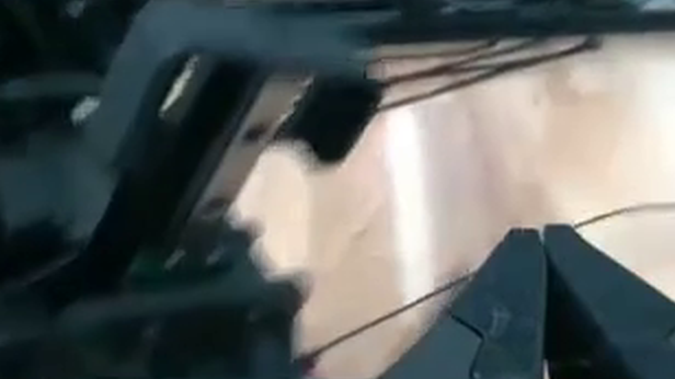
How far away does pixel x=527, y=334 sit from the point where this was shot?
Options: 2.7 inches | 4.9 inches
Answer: 2.7 inches
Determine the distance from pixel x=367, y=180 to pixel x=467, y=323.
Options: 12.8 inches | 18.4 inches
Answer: 12.8 inches
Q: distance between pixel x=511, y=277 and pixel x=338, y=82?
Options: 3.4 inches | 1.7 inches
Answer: 3.4 inches
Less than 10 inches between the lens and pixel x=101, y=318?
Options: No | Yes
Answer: Yes
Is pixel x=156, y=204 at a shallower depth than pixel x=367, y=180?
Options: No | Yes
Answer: Yes
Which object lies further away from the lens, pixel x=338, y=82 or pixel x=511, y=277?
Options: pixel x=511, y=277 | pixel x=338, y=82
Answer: pixel x=338, y=82
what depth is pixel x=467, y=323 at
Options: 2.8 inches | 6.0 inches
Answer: 2.8 inches
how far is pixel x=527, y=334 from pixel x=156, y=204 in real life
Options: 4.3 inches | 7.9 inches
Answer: 4.3 inches
